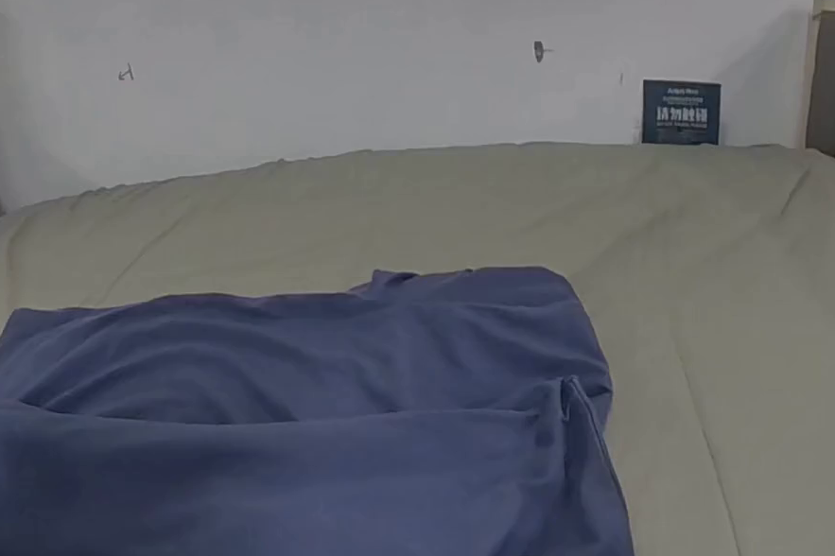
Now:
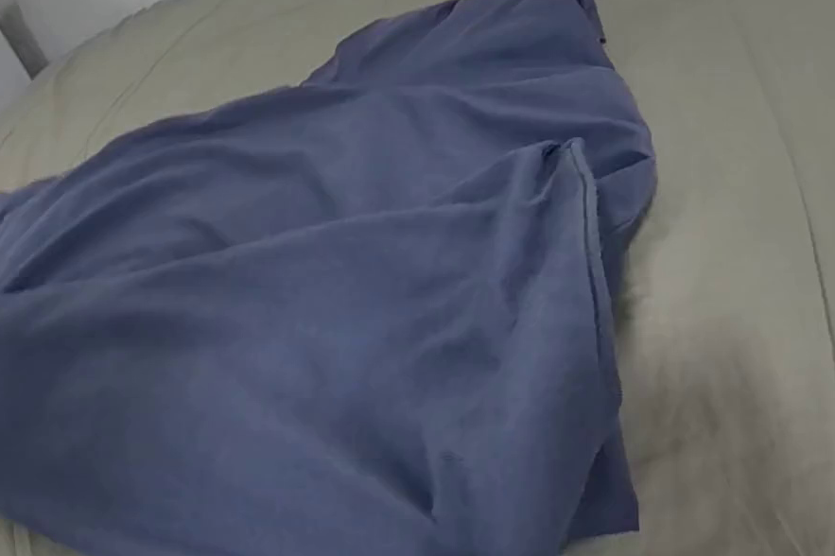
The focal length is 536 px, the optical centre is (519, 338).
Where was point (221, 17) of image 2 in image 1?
[185, 242]
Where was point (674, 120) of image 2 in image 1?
[628, 470]
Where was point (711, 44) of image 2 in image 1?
[657, 378]
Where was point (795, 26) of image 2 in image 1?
[730, 349]
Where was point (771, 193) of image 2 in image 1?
[711, 545]
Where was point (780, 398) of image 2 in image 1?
out of view
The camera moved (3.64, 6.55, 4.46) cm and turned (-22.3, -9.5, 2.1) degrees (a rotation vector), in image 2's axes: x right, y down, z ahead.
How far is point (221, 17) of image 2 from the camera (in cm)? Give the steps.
In image 1: (185, 242)
Lens distortion: too large to triangulate
Estimated depth ≈ 55.9 cm
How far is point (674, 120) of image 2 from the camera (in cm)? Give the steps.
In image 1: (628, 470)
Lens distortion: too large to triangulate
Estimated depth ≈ 25.0 cm
